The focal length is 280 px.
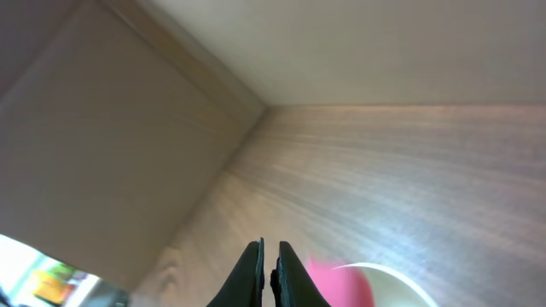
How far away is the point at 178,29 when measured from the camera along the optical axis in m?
0.822

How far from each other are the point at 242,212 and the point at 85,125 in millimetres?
531

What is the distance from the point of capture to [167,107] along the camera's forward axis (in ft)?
2.834

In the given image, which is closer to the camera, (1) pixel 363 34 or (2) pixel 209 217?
(1) pixel 363 34

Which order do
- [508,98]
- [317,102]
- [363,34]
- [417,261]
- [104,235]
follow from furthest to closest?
[104,235], [317,102], [363,34], [508,98], [417,261]

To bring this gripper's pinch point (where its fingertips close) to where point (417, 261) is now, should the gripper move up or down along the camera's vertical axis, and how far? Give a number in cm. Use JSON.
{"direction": "down", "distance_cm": 8.8}

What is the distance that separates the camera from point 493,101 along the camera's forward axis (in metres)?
0.350

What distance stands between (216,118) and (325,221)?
0.586 m

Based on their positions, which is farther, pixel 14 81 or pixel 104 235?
pixel 104 235

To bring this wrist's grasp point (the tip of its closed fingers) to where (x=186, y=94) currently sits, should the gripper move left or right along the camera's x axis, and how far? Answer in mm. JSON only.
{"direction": "left", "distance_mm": 266}

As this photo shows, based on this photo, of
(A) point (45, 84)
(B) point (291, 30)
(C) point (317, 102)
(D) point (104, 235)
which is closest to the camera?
(B) point (291, 30)

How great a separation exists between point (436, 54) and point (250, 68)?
20.34 inches

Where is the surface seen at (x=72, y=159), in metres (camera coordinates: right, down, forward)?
(-0.571, 0.017, 0.790)

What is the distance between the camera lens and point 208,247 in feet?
2.284

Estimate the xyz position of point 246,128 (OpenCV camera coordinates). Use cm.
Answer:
(-8.4, -8.6, 96.7)

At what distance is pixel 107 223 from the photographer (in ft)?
2.785

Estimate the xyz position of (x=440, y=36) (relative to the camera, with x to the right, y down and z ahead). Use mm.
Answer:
(198, -136, 318)

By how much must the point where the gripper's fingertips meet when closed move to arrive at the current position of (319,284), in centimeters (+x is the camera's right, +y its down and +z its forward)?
(4.9, 9.5, 17.6)

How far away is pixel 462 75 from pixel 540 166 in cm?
13.4

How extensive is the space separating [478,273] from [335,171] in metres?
0.270

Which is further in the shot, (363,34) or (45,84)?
(45,84)

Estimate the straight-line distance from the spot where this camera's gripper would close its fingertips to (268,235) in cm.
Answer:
46.6

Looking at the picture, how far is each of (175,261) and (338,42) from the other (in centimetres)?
71.3

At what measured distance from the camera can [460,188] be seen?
0.325 metres

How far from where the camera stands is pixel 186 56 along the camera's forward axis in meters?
0.859

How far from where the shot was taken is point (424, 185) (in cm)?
36.2

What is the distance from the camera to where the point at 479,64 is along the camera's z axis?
1.046ft
